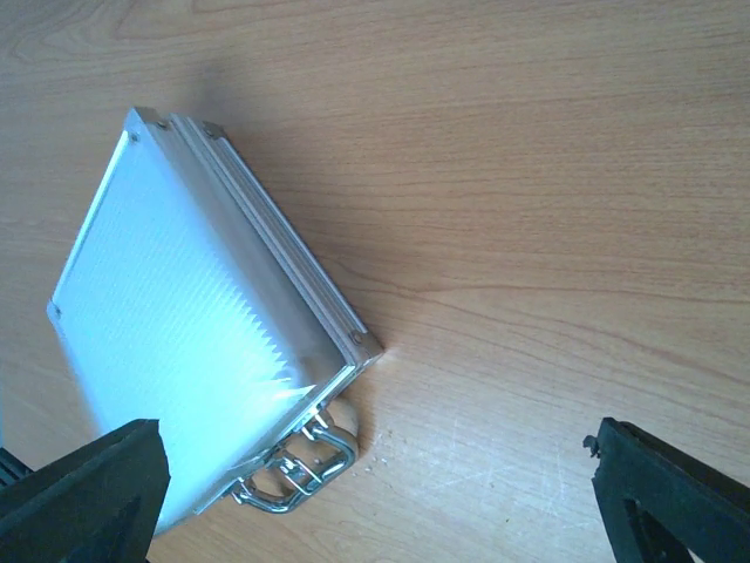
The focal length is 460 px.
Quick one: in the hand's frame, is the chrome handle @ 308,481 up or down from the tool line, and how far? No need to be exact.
7 inches down

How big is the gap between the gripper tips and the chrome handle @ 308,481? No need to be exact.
approx. 9 inches

